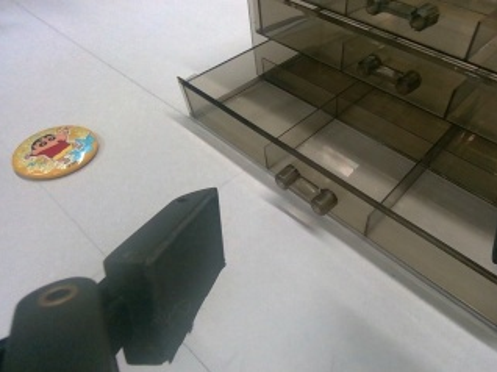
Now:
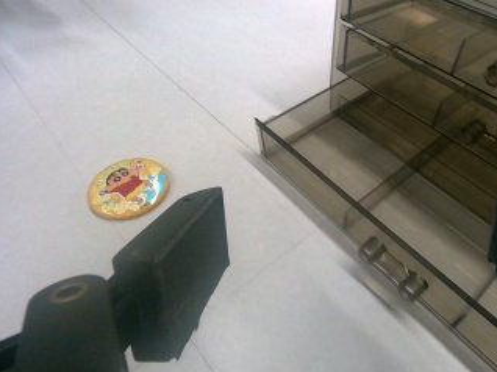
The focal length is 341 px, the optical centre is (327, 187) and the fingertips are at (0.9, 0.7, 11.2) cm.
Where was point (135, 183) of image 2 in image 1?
[62, 146]
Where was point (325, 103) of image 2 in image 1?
[251, 67]
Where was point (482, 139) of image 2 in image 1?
[377, 70]
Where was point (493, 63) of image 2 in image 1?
out of view
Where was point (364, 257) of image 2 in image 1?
[280, 182]
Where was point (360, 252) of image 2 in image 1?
[276, 179]
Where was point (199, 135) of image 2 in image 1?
[129, 104]
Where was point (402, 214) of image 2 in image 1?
[321, 150]
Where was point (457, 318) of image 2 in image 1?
[365, 225]
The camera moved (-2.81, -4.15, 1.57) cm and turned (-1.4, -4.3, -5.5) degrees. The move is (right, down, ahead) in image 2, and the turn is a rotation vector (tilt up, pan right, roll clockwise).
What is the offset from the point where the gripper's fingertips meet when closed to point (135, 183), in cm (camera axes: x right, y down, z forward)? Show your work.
Match in image 1: (62, 146)
Lens distortion: small
Without the rotation = (62, 146) rotated by (1.4, 4.3, 5.5) degrees = (105, 117)
Disparity in y = 117 - 183 = -66 px
Pixels from centre = 117 - 187 = -70 px
Depth = (focal length * move down - pixels from centre * move ahead) / disparity = (341 * (-4.15) - (-70) * 1.57) / (-66) = (-1415.15 - (-109.9)) / (-66) = -1305.25 / (-66) = 19.8 cm
Right of the camera = (x - centre x) * depth / focal length = (135 - 327) * 19.8 / 341 = -11.1 cm
Down from the camera = (y - centre y) * depth / focal length = (183 - 187) * 19.8 / 341 = -0.2 cm
Offset = (right, down, depth) - fingertips = (-11.1, -0.2, 19.8) - (0.9, 0.7, 11.2) = (-12.0, -0.9, 8.6) cm
Is that point where the fingertips would close? no
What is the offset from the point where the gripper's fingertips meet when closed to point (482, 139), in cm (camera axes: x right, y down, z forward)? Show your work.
Match in image 1: (377, 70)
Lens distortion: small
Without the rotation = (377, 70) rotated by (1.4, 4.3, 5.5) degrees = (416, 65)
Disparity in y = 65 - 139 = -74 px
Pixels from centre = 65 - 187 = -122 px
Depth = (focal length * move down - pixels from centre * move ahead) / disparity = (341 * (-4.15) - (-122) * 1.57) / (-74) = (-1415.15 - (-191.54)) / (-74) = -1223.61 / (-74) = 16.5 cm
Right of the camera = (x - centre x) * depth / focal length = (482 - 327) * 16.5 / 341 = 7.5 cm
Down from the camera = (y - centre y) * depth / focal length = (139 - 187) * 16.5 / 341 = -2.3 cm
Offset = (right, down, depth) - fingertips = (7.5, -2.3, 16.5) - (0.9, 0.7, 11.2) = (6.6, -3.0, 5.3) cm
Is that point where the fingertips would close? no
